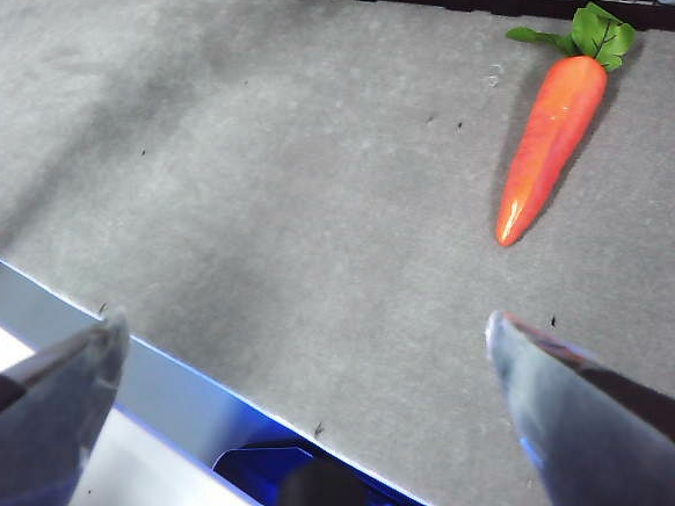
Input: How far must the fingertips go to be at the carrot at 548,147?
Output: 27.0 cm
